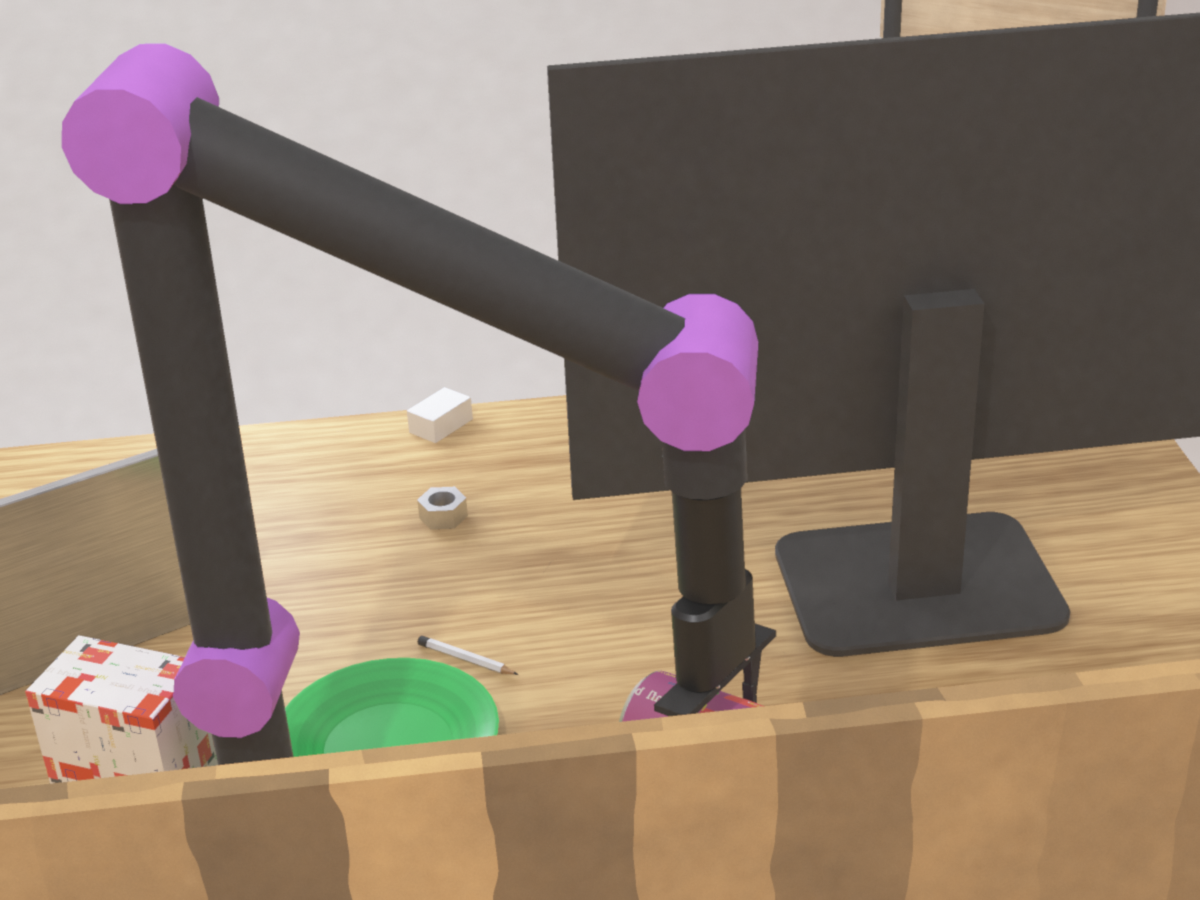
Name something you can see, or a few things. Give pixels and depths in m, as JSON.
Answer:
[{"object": "monitor", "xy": [902, 282], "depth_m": 1.352}, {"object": "block", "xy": [439, 415], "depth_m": 1.732}]

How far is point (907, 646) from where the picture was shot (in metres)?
1.434

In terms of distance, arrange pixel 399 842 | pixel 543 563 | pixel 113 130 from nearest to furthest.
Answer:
pixel 399 842
pixel 113 130
pixel 543 563

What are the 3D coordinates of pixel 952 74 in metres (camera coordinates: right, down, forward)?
(0.251, -0.267, 1.269)

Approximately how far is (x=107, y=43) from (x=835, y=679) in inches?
150.20

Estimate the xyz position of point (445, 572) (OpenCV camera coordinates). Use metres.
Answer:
(-0.135, 0.107, 1.555)

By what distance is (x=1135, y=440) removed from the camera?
145.5 cm

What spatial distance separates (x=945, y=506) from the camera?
1.434 meters

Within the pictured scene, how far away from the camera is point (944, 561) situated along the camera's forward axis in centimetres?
146.3

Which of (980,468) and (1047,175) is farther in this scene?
(980,468)

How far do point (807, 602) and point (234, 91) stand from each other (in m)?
3.219

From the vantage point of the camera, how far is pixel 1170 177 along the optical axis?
133.3 cm

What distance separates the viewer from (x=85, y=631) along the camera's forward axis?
4.724ft

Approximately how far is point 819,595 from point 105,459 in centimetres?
71.9

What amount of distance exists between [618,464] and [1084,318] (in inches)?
14.97

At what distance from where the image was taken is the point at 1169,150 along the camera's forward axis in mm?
1322

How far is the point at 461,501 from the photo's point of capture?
1.612 metres

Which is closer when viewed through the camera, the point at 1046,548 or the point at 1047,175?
the point at 1047,175
